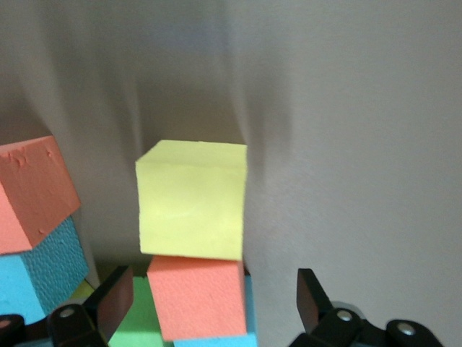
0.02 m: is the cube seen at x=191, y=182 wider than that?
Yes.
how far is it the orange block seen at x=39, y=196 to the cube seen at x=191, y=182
0.111 m.
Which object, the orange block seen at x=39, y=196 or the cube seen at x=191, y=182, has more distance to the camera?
The orange block.
